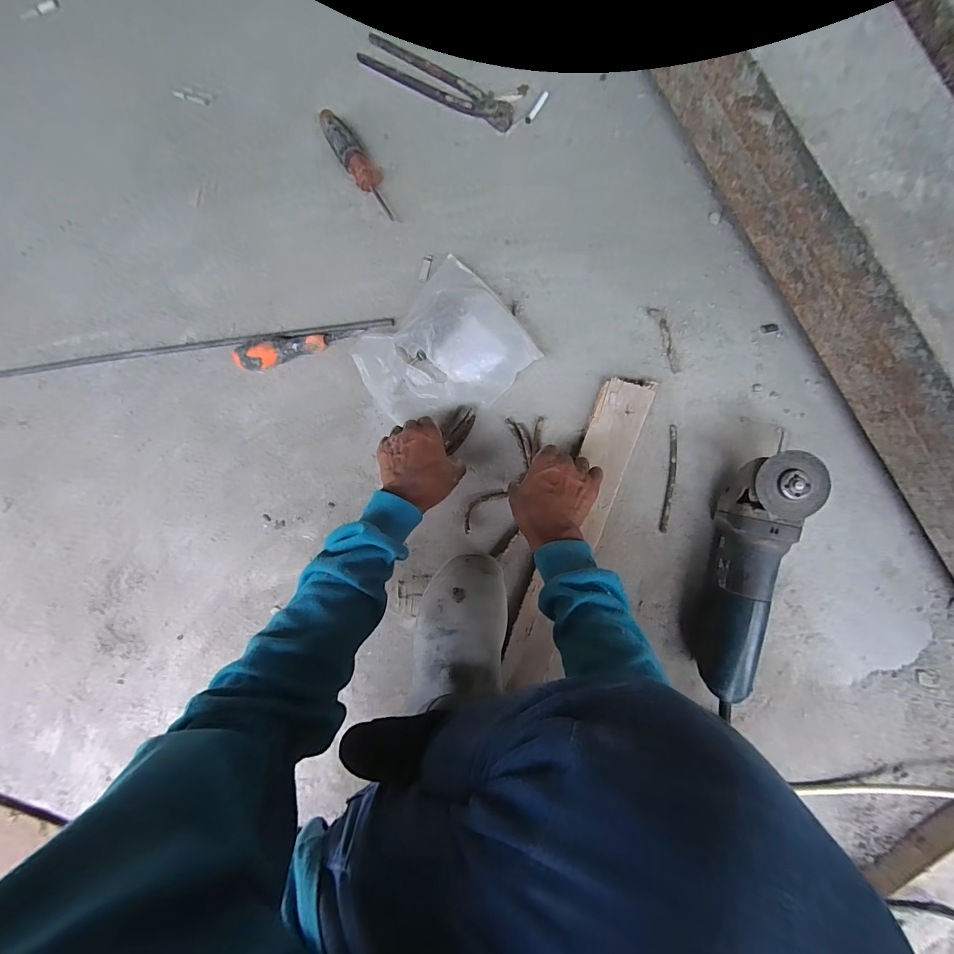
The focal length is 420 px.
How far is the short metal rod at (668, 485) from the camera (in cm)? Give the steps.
Edges: (675, 425), (664, 533)
Physical size parallel to the image plane ~ 13.3 cm
Apparent size = sqrt((675 - 664)**2 + (533 - 425)**2) = 109 px
Distance = focal length * physical size / apparent size = 420 * 13.3 / 109 = 51.2 cm
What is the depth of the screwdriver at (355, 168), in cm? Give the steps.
Edges: (321, 109), (393, 221)
Physical size parallel to the image plane ~ 16.7 cm
Apparent size = sqrt((393 - 321)**2 + (221 - 109)**2) = 133 px
Distance = focal length * physical size / apparent size = 420 * 16.7 / 133 = 52.7 cm
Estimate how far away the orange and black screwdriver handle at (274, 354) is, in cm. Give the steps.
Edges: (234, 363), (328, 339)
Physical size parallel to the image plane ~ 12.4 cm
Apparent size = sqrt((328 - 234)**2 + (363 - 339)**2) = 97 px
Distance = focal length * physical size / apparent size = 420 * 12.4 / 97 = 53.7 cm
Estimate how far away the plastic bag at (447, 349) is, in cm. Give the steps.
Edges: (383, 413), (501, 300)
Physical size parallel to the image plane ~ 20.5 cm
Apparent size = sqrt((501 - 383)**2 + (413 - 300)**2) = 163 px
Distance = focal length * physical size / apparent size = 420 * 20.5 / 163 = 52.8 cm
